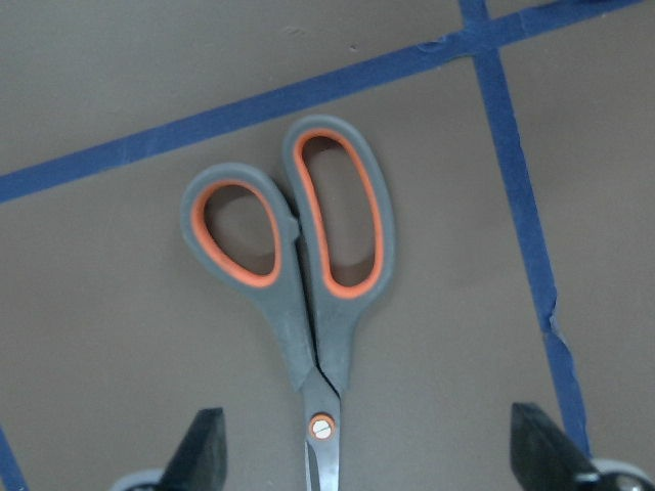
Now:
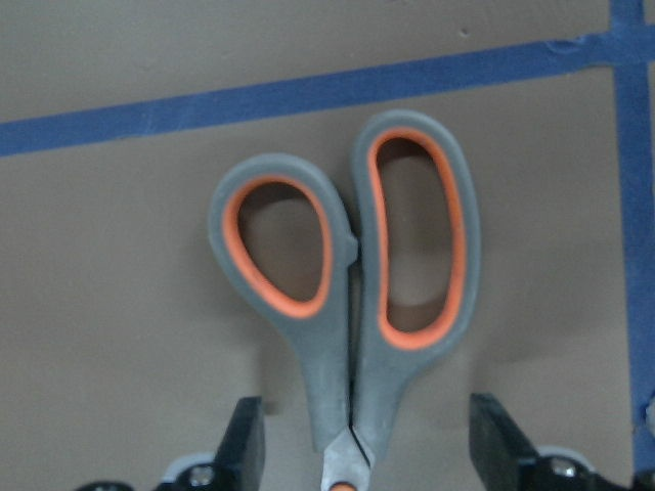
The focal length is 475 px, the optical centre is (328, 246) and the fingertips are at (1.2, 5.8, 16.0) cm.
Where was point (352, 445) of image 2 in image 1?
[322, 381]
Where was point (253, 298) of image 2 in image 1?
[225, 277]
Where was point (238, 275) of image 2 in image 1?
[211, 262]
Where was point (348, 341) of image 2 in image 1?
[304, 299]
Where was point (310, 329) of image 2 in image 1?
[273, 294]
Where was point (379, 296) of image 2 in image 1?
[321, 260]
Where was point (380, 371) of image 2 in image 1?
[332, 318]
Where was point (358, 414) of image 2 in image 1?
[322, 355]
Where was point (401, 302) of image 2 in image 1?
[341, 263]
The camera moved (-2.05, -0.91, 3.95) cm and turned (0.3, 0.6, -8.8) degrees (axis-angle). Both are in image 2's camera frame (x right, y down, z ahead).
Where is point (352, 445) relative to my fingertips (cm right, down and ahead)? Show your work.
In image 1: (322, 381)
Lens distortion: small
Without the rotation = (322, 381) rotated by (-0.3, -0.6, 8.8) degrees = (296, 381)
Parallax in y = 381 − 445 = -64 px
Pixels from centre = 381 − 246 = 135 px
Depth = (focal length × move down − pixels from centre × move ahead) / parallax = (475 × (-0.91) − 135 × 3.95) / (-64) = (-432.25 − 533.25) / (-64) = -965.5 / (-64) = 15.1 cm
Right of the camera = (x − centre x) × depth / focal length = (352 − 328) × 15.1 / 475 = 0.8 cm
Down from the camera = (y − centre y) × depth / focal length = (445 − 246) × 15.1 / 475 = 6.3 cm
Offset = (right, down, depth) − fingertips = (0.8, 6.3, 15.1) − (1.2, 5.8, 16.0) = (-0.4, 0.5, -0.9) cm
Would the fingertips close on that exact spot? yes
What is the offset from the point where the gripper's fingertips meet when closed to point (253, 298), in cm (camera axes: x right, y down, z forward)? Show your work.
In image 1: (225, 277)
Lens distortion: small
Without the rotation = (225, 277) rotated by (-0.3, -0.6, 8.8) degrees = (216, 263)
Parallax in x = 216 − 253 = -37 px
Pixels from centre = 216 − 328 = -112 px
Depth = (focal length × move right − pixels from centre × move ahead) / parallax = (475 × (-2.05) − (-112) × 3.95) / (-37) = (-973.75 − (-442.4)) / (-37) = -531.35 / (-37) = 14.4 cm
Right of the camera = (x − centre x) × depth / focal length = (253 − 328) × 14.4 / 475 = -2.3 cm
Down from the camera = (y − centre y) × depth / focal length = (298 − 246) × 14.4 / 475 = 1.6 cm
Offset = (right, down, depth) − fingertips = (-2.3, 1.6, 14.4) − (1.2, 5.8, 16.0) = (-3.5, -4.2, -1.6) cm
Would the fingertips close on that exact spot? no
